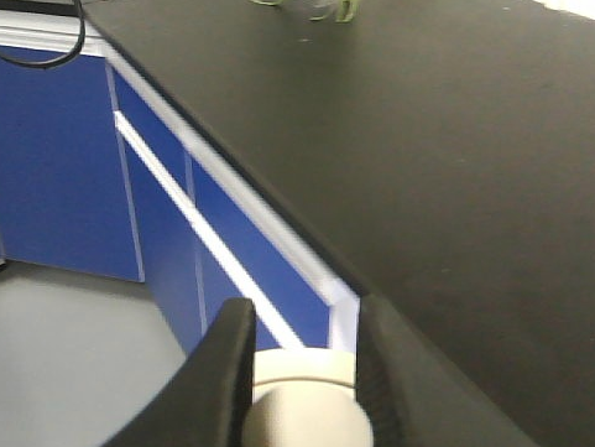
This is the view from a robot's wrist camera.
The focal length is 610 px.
Prompt: Work out which of the point at (526, 421) and the point at (203, 349) is closer to the camera.
Response: point at (203, 349)

Prompt: Which is closest to the camera between the lid seen at (301, 370) and the point at (552, 249)?
Response: lid seen at (301, 370)

Prompt: Which of the point at (403, 43) and the point at (463, 399) is at the greater distance from the camera?
Response: point at (403, 43)

Prompt: what is distance between the point at (462, 435) and the point at (552, 249)
Report lengths in centimeters. Digits only.
Response: 50.7

Prompt: Range to the point at (462, 435) (centimeters)? Digits only.
Response: 7.5

Prompt: Tell me how far into the scene the point at (286, 359) sits, measured from the camera. Report lengths in centimeters. Digits only.
Response: 11.8

Prompt: Can you estimate how far the lid seen at (301, 370) is from the point at (403, 43) (centimeters)? Digits only.
Response: 90.2

